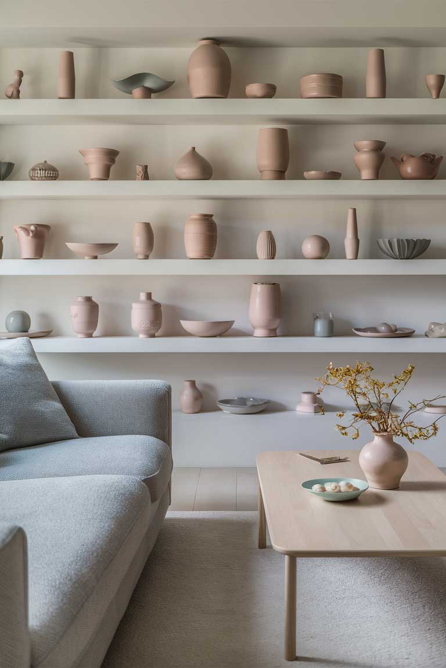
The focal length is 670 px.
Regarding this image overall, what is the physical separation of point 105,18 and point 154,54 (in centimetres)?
44

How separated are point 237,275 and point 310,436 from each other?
1083 mm

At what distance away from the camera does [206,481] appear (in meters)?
3.68

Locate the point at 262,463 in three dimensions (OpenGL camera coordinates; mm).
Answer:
(157, -517, -2672)

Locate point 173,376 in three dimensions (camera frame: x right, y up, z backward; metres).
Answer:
(-0.31, -0.27, -4.21)

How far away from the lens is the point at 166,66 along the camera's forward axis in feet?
13.3

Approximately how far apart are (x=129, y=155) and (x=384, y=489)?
2691 millimetres

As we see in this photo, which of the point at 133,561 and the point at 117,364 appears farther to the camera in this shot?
the point at 117,364

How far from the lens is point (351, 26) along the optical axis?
3689 mm

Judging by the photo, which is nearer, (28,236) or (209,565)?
(209,565)

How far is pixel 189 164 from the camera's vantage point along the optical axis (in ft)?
12.8

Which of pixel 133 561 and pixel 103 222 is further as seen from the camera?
pixel 103 222

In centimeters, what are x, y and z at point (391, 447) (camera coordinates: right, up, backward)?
(59, -39, -231)

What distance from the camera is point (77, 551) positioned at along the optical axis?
1.55m

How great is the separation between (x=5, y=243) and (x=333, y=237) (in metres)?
2.05

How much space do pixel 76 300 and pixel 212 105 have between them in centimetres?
139

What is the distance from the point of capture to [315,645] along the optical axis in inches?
77.0

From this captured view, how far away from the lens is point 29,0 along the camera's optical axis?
3682 mm

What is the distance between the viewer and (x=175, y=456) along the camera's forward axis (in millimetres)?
4016

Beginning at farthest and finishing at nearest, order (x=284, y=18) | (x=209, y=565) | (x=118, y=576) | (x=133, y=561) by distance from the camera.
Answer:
1. (x=284, y=18)
2. (x=209, y=565)
3. (x=133, y=561)
4. (x=118, y=576)

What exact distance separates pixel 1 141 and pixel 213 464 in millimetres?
2382

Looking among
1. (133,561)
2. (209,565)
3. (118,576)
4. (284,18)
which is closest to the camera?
(118,576)

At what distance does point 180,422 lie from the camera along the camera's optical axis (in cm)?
401
